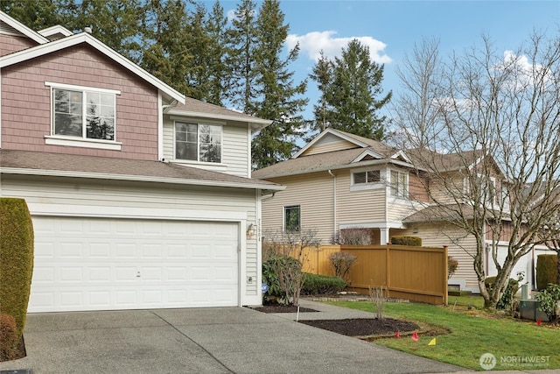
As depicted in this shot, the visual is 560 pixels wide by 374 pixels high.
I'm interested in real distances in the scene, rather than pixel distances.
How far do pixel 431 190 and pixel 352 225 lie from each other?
3889 mm

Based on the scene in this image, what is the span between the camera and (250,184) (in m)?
14.3

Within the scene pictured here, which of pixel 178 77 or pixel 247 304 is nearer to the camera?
pixel 247 304

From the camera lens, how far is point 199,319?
1209 centimetres

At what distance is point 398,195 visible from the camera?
83.0ft

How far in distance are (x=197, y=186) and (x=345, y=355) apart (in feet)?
21.2

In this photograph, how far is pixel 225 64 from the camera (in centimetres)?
4316

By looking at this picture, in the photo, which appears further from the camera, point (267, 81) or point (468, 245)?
point (267, 81)

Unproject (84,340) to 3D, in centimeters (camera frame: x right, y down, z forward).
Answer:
(-326, 255, 963)

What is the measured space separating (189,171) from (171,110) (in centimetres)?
298

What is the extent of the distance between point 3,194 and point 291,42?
1386 inches

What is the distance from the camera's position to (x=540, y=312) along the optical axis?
14.5 metres

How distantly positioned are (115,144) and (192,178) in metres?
2.74

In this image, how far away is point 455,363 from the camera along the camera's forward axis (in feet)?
28.5

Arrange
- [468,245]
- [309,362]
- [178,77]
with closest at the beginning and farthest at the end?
[309,362] → [468,245] → [178,77]

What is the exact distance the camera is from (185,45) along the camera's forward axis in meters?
39.4

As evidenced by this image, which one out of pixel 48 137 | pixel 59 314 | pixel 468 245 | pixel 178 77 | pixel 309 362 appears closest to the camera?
pixel 309 362

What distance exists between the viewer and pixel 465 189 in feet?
59.7

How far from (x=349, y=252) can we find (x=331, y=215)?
5.89m

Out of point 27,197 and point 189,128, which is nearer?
point 27,197

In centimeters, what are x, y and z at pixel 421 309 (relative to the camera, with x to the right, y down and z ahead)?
(388, 336, 1589)

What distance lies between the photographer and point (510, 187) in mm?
17094

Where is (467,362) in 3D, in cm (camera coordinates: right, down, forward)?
(285, 266, 880)
